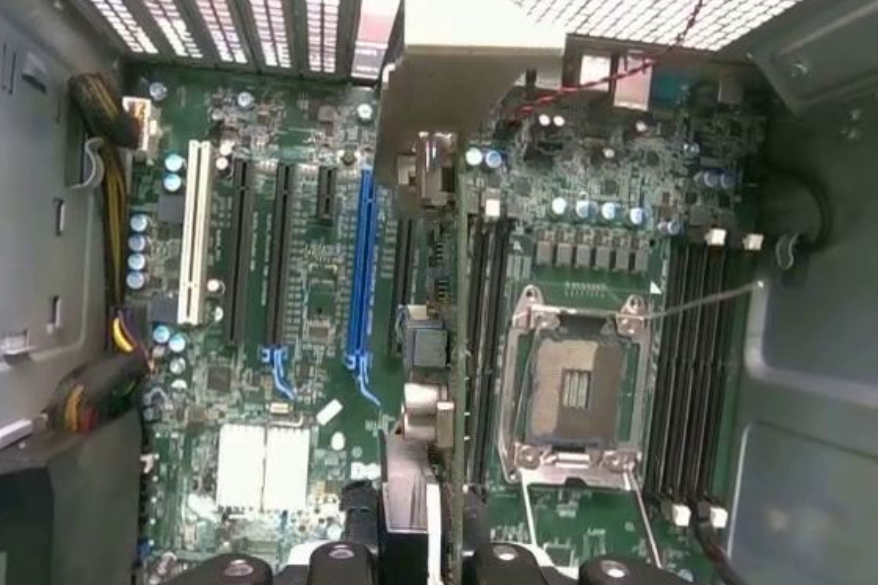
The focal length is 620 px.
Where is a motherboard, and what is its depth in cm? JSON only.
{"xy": [284, 279], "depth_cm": 30.6}
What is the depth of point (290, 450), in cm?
30.7
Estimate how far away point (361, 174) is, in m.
0.306
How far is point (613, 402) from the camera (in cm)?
32.3
